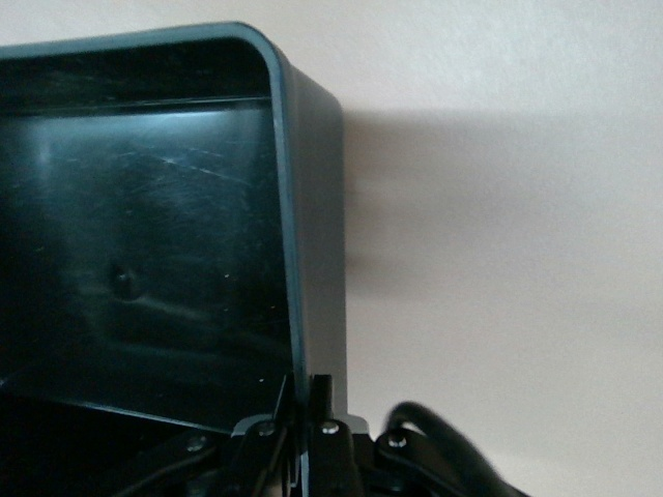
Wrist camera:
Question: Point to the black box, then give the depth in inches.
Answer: <311, 259>, 5.5in

